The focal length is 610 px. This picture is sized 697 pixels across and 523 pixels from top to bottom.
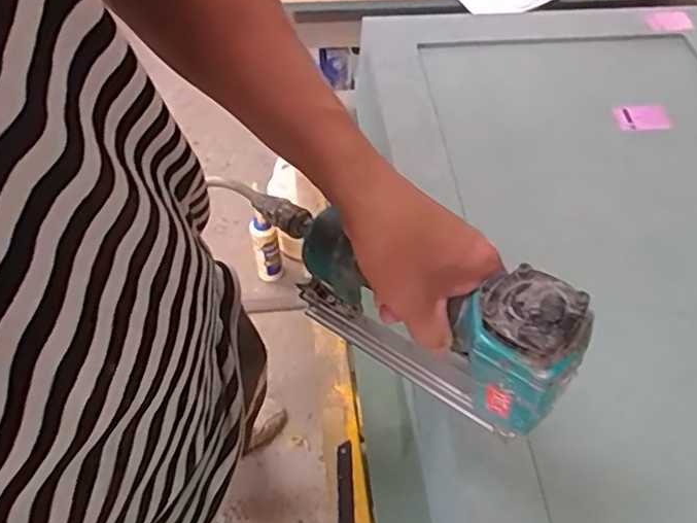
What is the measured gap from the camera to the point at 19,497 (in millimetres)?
228

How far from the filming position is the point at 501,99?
749 millimetres

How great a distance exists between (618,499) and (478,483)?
0.108 meters

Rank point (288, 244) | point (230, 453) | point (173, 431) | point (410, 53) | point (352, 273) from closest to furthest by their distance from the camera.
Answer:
point (173, 431) → point (352, 273) → point (230, 453) → point (410, 53) → point (288, 244)

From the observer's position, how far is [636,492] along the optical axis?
1.476ft

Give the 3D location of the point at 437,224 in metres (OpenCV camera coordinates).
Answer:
(0.053, -0.021, 0.363)

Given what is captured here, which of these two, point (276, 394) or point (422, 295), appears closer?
point (422, 295)

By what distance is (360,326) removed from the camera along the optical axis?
1.605 feet

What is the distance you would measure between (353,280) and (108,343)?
0.194 metres

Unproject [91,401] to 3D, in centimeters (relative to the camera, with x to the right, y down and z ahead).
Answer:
(-10.8, 5.9, 25.6)

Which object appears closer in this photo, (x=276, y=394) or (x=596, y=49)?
(x=596, y=49)

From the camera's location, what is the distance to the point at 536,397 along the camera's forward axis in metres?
0.334

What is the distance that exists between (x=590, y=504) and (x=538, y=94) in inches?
19.43

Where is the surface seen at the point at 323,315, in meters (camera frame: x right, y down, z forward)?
(-0.021, 0.047, 0.518)

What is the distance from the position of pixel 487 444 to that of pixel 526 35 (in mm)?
567

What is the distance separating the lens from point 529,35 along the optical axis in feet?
2.665

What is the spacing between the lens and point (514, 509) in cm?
43.9

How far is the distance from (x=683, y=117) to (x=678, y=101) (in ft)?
0.089

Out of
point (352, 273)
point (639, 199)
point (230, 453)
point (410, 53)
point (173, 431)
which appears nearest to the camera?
point (173, 431)

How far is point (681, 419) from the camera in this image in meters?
0.485

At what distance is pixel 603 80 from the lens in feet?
2.492

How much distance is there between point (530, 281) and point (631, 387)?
0.227 m

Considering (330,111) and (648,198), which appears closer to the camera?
(330,111)
